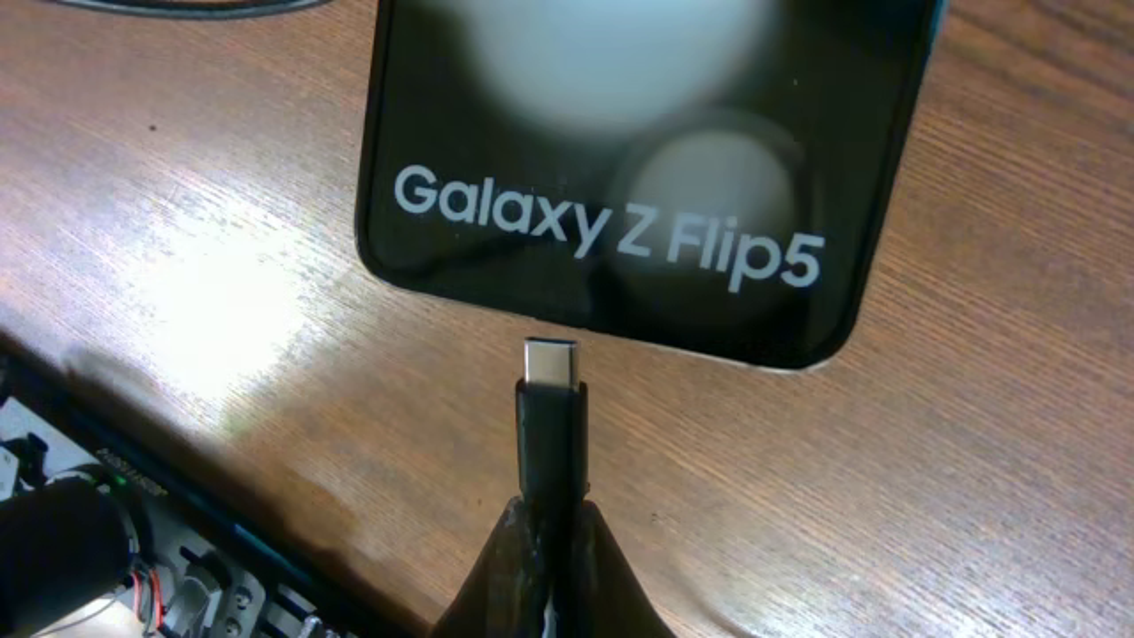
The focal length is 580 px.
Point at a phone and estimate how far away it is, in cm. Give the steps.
Pixel: (631, 151)
Edges: (366, 132), (890, 187)
Apparent span = sqrt((890 - 366)^2 + (187 - 132)^2) = 527 px
Actual span: about 6.9 cm
Distance from the camera = focal length * actual span / apparent span = 580 * 6.9 / 527 = 7.6 cm
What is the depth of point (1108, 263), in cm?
18.7
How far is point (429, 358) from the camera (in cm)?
26.2
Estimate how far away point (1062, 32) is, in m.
0.18
